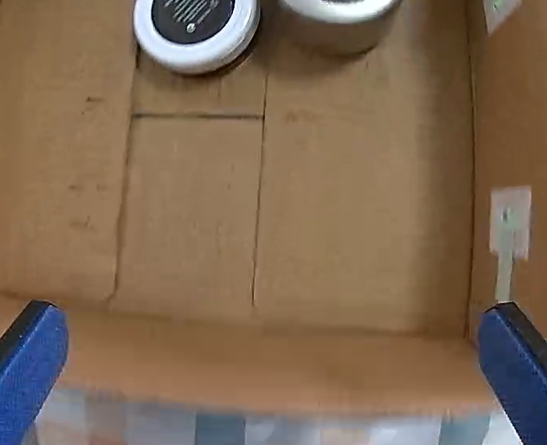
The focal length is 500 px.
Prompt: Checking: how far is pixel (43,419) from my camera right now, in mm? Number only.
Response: 277

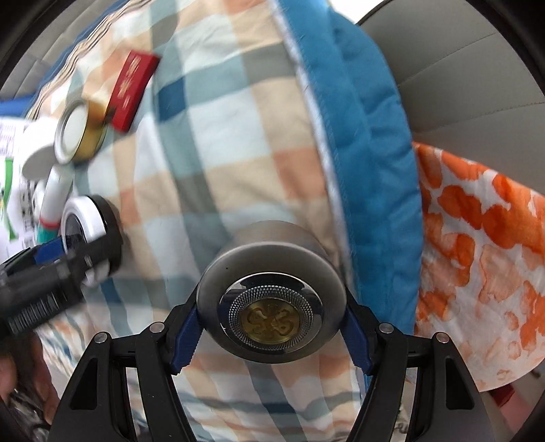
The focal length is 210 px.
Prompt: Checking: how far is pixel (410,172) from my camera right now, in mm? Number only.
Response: 123

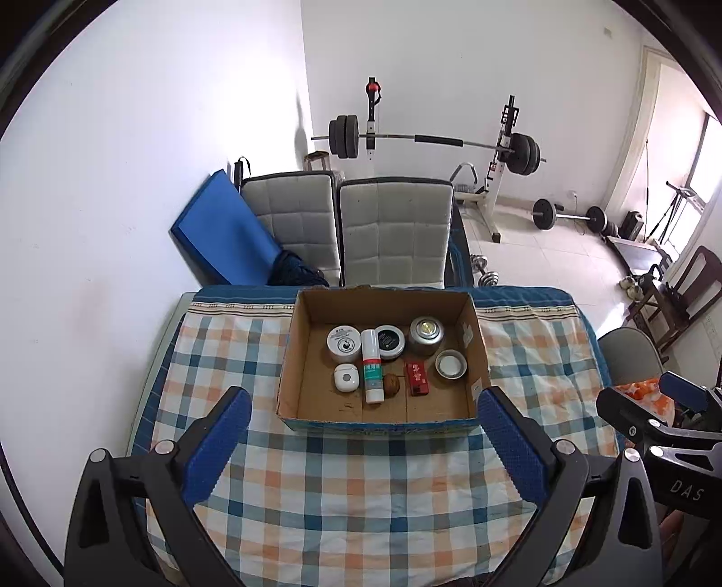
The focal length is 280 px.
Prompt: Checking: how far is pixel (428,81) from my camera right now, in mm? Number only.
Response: 1439

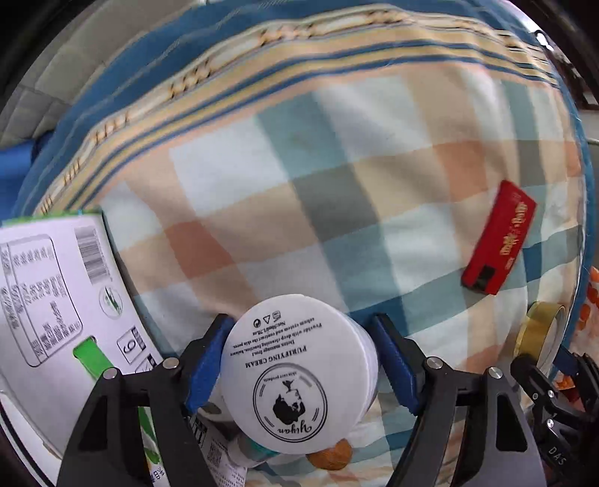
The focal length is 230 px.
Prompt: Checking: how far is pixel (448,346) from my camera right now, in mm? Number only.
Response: 94

